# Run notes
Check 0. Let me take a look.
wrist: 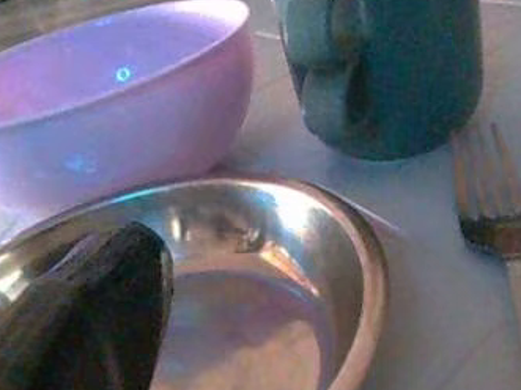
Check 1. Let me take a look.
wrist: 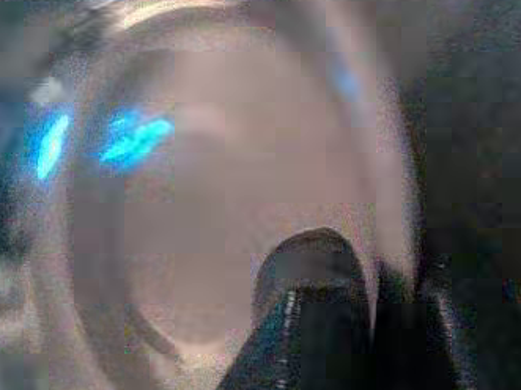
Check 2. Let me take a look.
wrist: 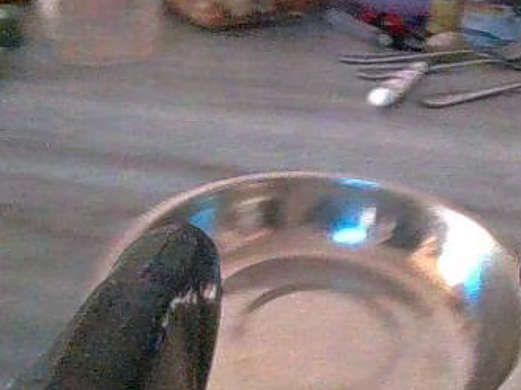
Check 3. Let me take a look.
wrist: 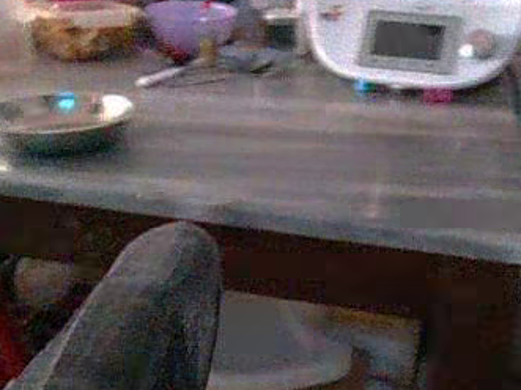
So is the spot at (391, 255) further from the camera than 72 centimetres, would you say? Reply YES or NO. NO
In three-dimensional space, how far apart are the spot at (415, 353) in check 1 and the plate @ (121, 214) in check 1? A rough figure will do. approx 11 centimetres
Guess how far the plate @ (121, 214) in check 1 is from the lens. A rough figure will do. About 17 centimetres.
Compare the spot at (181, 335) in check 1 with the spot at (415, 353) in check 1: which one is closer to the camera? Looks like the spot at (415, 353) in check 1.
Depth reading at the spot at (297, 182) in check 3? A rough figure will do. Estimated at 50 centimetres.
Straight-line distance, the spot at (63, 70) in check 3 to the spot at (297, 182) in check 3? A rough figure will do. It's about 48 centimetres.
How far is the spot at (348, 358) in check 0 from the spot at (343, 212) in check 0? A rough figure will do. It comes to 6 centimetres.
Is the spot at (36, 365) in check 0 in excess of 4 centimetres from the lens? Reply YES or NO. YES
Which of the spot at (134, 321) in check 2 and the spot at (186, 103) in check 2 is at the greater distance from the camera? I'd go with the spot at (186, 103) in check 2.
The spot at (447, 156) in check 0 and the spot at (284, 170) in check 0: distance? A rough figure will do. The distance is about 7 centimetres.
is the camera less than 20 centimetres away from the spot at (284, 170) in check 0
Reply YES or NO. NO
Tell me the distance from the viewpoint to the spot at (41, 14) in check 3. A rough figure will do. Looks like 87 centimetres.
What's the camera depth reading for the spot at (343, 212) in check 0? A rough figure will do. The spot at (343, 212) in check 0 sits about 18 centimetres away.
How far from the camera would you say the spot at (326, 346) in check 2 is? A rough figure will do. It's about 20 centimetres away.
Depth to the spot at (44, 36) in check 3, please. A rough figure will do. Depth: 89 centimetres.
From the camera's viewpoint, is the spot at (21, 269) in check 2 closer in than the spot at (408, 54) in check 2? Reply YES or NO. YES
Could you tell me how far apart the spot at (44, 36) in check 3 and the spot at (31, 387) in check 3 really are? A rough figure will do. 90 centimetres or so.
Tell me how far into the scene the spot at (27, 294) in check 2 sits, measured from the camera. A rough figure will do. Somewhere near 23 centimetres.
